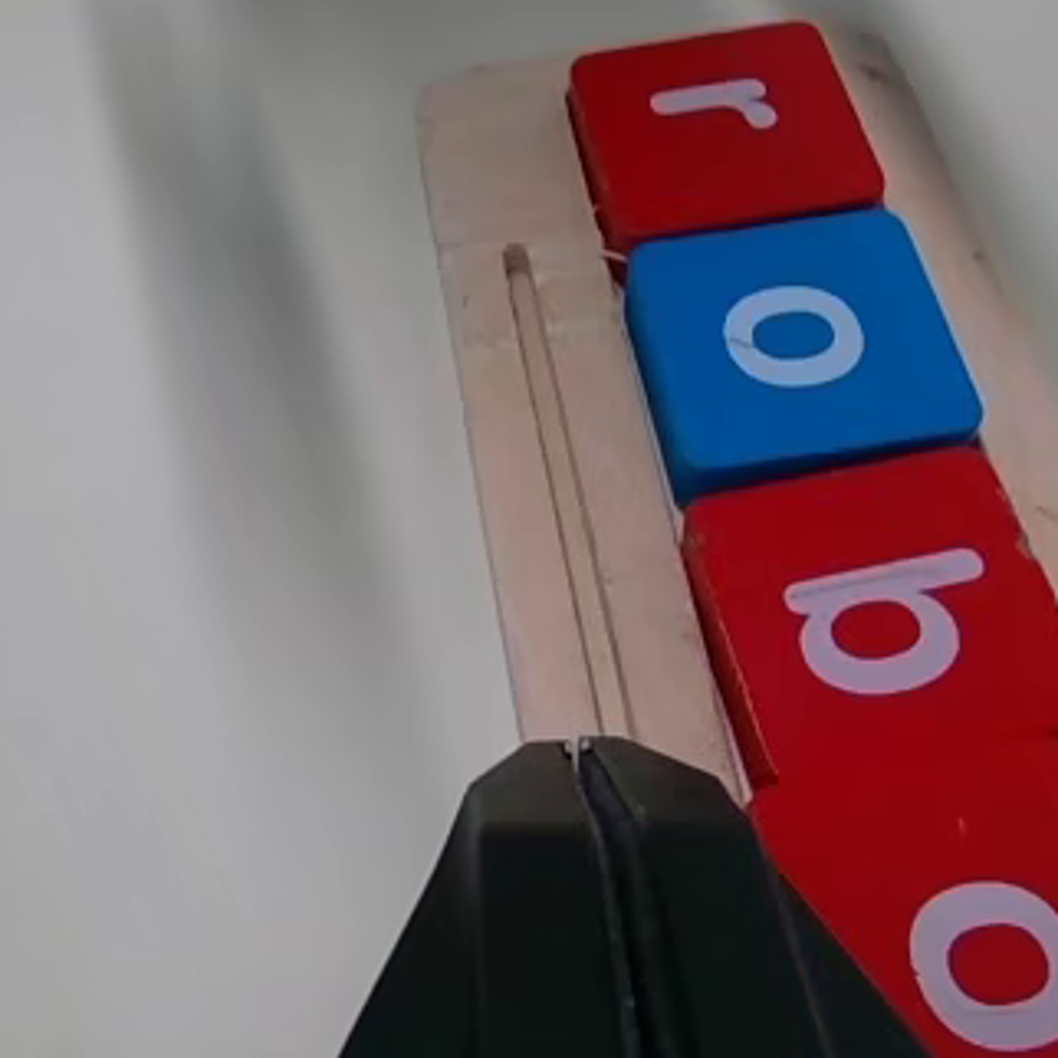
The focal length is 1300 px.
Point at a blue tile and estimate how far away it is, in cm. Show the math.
Pixel: (796, 349)
Opposite edges: (644, 377), (942, 310)
Span in pixels = √((942 − 644)² + (377 − 310)²) = 305 px
Real span ≈ 3.1 cm
Distance from the camera = focal length × real span ÷ span in pixels = 1300 × 3.1 ÷ 305 = 13.2 cm
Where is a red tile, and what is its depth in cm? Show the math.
Pixel: (714, 129)
Opposite edges: (582, 157), (854, 106)
Span in pixels = √((854 − 582)² + (157 − 106)²) = 277 px
Real span ≈ 3.1 cm
Distance from the camera = focal length × real span ÷ span in pixels = 1300 × 3.1 ÷ 277 = 14.5 cm
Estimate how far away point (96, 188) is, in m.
0.171
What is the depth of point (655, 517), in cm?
12.9
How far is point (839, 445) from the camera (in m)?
0.125
